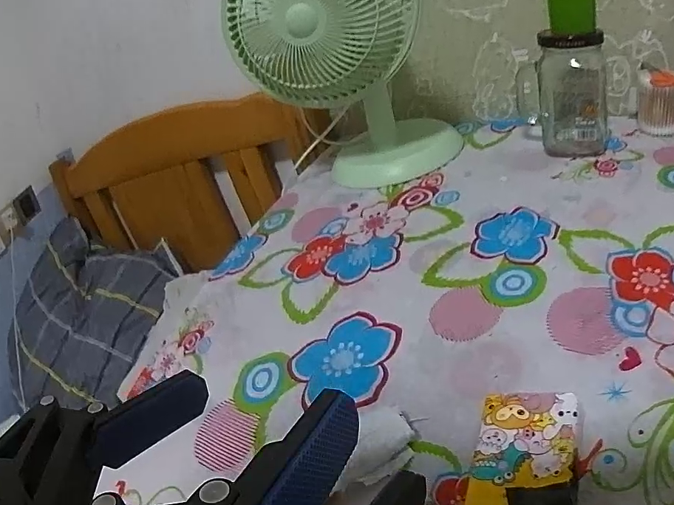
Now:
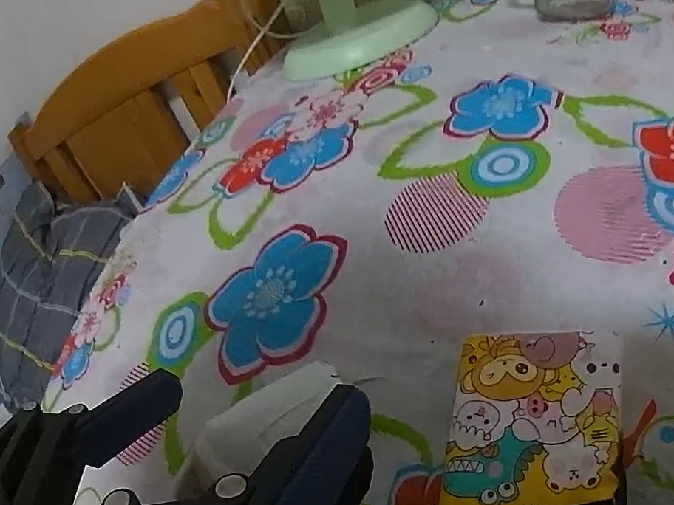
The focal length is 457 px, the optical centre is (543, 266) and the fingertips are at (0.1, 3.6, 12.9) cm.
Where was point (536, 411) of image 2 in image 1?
[528, 435]
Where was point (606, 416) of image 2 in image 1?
[567, 439]
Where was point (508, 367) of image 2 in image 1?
[512, 411]
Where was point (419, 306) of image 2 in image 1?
[454, 377]
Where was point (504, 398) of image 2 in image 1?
[509, 427]
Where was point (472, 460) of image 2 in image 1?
[489, 460]
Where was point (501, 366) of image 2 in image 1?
[508, 410]
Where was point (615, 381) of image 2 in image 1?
[574, 421]
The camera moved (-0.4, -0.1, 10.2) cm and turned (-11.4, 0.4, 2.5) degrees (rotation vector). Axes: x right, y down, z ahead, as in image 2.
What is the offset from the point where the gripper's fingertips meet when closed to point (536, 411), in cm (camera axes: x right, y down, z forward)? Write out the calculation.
Same point in image 1: (528, 435)
Lens distortion: too large to triangulate
Estimated depth ≈ 12.4 cm
Right of the camera ≈ -0.2 cm
Down from the camera ≈ 4.1 cm
From the fingertips = (right, down, depth) - fingertips = (-0.2, 4.1, 12.4) - (0.1, 3.6, 12.9) = (-0.3, 0.5, -0.5) cm
If I closed now, would that point be between the fingertips? yes
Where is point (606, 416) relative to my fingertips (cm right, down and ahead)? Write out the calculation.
Same point in image 1: (567, 439)
Lens distortion: too large to triangulate
Estimated depth ≈ 12.1 cm
Right of the camera = (x - centre x) · depth / focal length = (606 - 543) · 12.1 / 457 = 1.7 cm
Down from the camera = (y - centre y) · depth / focal length = (416 - 266) · 12.1 / 457 = 4.0 cm
From the fingertips = (right, down, depth) - fingertips = (1.7, 4.0, 12.1) - (0.1, 3.6, 12.9) = (1.6, 0.4, -0.8) cm
If I closed now, would that point be between the fingertips? yes
